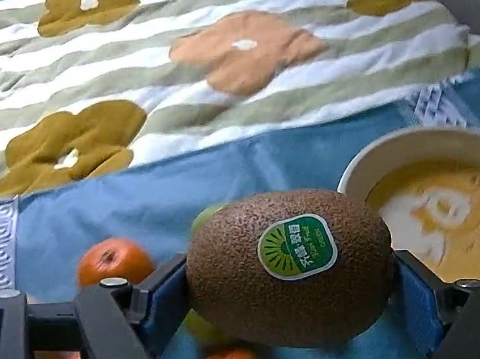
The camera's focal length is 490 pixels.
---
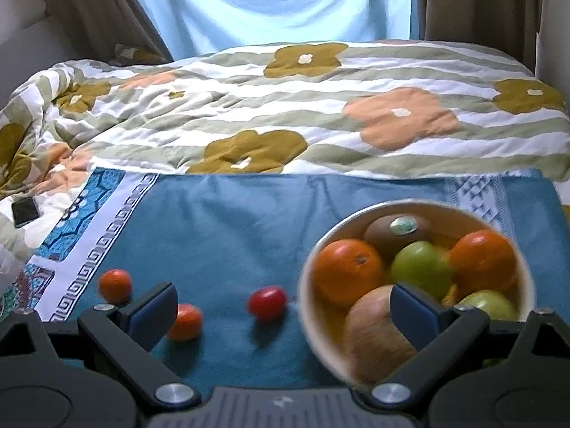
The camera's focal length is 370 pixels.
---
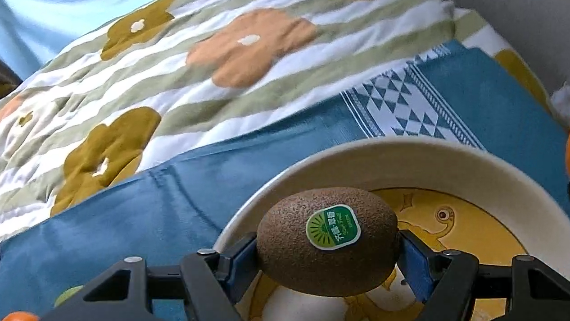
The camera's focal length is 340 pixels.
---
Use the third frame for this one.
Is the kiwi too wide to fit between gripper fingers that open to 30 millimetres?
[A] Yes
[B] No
[A] Yes
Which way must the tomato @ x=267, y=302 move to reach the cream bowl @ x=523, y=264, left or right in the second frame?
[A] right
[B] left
[A] right
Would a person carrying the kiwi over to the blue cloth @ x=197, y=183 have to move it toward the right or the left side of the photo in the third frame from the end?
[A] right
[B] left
[B] left
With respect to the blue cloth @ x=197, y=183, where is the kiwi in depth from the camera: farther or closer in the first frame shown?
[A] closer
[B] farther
[A] closer
